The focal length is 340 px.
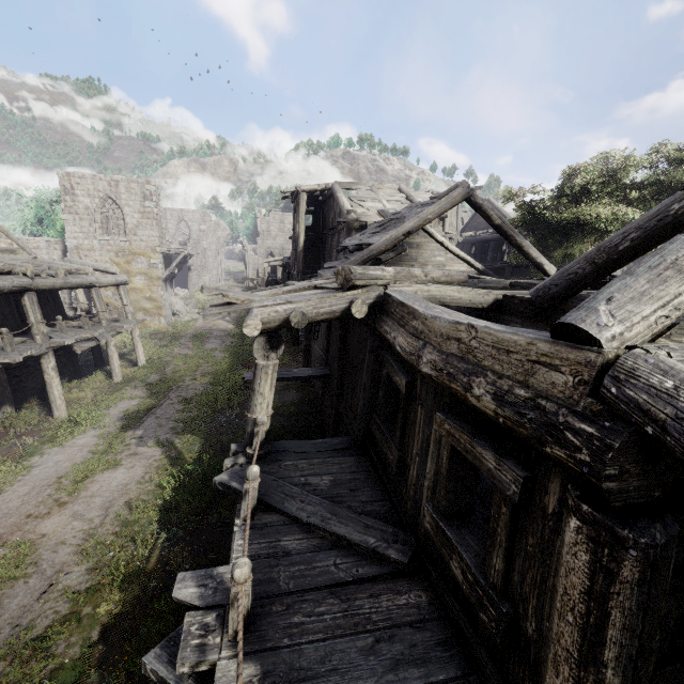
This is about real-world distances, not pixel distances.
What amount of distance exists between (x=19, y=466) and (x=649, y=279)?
13.6 metres

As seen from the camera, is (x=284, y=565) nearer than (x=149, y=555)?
Yes

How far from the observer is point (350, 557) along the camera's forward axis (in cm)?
425

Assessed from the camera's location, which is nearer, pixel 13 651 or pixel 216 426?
pixel 13 651

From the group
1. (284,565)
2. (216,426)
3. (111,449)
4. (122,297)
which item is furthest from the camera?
(122,297)

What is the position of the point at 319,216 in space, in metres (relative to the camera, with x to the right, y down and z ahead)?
(-1.83, -10.01, 27.25)

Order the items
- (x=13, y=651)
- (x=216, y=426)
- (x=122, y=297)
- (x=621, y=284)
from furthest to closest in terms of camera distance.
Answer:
(x=122, y=297) → (x=216, y=426) → (x=13, y=651) → (x=621, y=284)

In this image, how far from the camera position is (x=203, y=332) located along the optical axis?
84.4 feet

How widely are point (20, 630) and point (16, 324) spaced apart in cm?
1309

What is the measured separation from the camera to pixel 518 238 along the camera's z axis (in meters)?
11.8

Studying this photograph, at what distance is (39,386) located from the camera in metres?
14.6

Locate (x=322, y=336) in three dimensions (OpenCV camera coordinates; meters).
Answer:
(-0.74, -0.22, 12.88)

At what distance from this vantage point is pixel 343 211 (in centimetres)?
1925

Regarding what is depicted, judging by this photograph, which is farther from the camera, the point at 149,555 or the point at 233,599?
the point at 149,555

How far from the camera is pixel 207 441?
1117 centimetres

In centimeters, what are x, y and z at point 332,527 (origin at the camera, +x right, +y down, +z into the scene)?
(-12, 249, 460)

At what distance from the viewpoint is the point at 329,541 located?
452 cm

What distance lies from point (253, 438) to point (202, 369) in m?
13.6

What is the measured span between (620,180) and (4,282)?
23678 mm

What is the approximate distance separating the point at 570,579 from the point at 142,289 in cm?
3063

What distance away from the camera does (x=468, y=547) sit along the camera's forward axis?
10.9ft

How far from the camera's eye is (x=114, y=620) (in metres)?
5.41

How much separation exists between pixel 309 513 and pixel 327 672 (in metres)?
1.89
